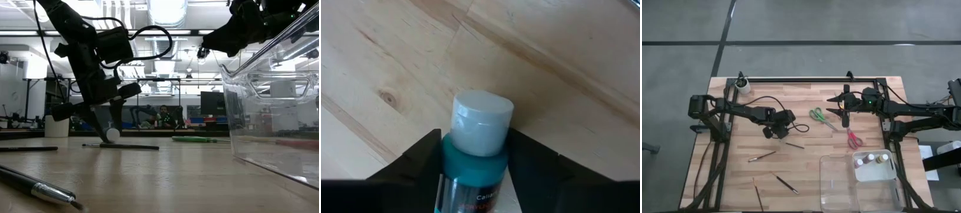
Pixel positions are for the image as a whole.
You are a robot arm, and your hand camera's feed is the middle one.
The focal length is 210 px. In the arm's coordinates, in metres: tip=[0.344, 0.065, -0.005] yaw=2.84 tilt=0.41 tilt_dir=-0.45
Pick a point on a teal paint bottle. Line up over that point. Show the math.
Teal paint bottle: pixel (475, 156)
Spot straight below the gripper: (475, 136)
Offset right in the picture ≈ 0.007 m
Offset up in the picture ≈ 0.001 m
Picture right, in the arm's axes = (cos(yaw), sin(yaw)) = (cos(2.84), sin(2.84)) = (-0.955, 0.297)
Picture up, in the arm's axes = (-sin(yaw), cos(yaw)) = (-0.297, -0.955)
Move = offset right × picture right + offset up × picture up = 0.007 × (-0.955, 0.297) + 0.001 × (-0.297, -0.955) = (-0.007, 0.001) m
New position = tip + move = (0.344, 0.065) + (-0.007, 0.001) = (0.337, 0.066) m
Distance to move = √((-0.007)² + 0.001²) = 0.007 m
Lined up before the move (within 0.02 m)? 0.007 < 0.02, so yes
